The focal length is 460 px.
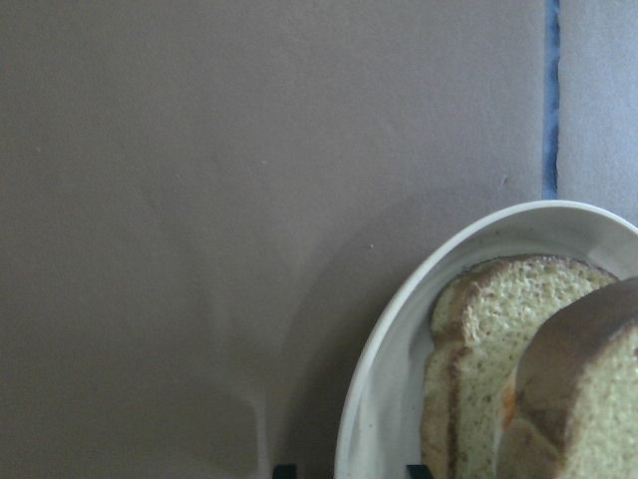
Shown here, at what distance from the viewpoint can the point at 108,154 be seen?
0.492 feet

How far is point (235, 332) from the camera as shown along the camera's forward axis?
0.16m

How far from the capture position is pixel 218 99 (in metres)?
0.16

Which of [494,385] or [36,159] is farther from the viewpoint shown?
[494,385]

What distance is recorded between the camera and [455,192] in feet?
0.66

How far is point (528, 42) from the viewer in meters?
0.22

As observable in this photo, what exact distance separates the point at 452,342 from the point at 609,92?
16.8 cm

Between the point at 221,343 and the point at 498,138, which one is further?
the point at 498,138

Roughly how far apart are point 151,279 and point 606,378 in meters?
0.14

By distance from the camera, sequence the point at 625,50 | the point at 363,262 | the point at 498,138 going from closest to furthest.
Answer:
the point at 363,262 < the point at 498,138 < the point at 625,50

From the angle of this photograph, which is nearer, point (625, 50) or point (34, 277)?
point (34, 277)

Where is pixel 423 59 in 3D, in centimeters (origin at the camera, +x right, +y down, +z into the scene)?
(4.4, -7.8, 19.7)

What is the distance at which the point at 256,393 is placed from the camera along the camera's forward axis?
0.17m

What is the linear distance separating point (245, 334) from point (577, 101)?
0.649 feet

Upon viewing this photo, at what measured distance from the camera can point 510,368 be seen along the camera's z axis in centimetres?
17.4

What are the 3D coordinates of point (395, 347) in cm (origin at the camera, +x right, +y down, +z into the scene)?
(2.8, 3.9, 17.4)

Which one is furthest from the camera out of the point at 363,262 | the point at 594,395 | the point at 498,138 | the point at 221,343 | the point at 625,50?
the point at 625,50

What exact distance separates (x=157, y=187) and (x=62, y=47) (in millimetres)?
52

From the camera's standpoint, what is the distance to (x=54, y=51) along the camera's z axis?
0.14 meters

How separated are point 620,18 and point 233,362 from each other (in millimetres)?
263

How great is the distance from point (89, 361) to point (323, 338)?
80mm

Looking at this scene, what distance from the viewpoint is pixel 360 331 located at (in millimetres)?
182

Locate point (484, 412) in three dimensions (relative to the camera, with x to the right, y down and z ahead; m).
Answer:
(0.059, 0.061, 0.165)
